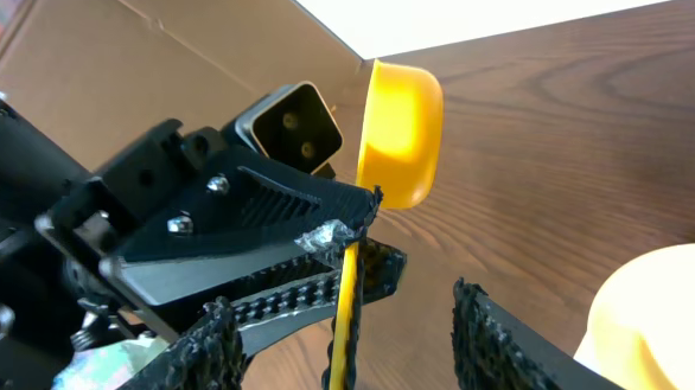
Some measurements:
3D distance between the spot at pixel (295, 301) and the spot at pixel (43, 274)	0.14 m
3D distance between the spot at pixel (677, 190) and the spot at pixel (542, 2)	0.31 m
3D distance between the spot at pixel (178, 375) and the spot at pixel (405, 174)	0.09 m
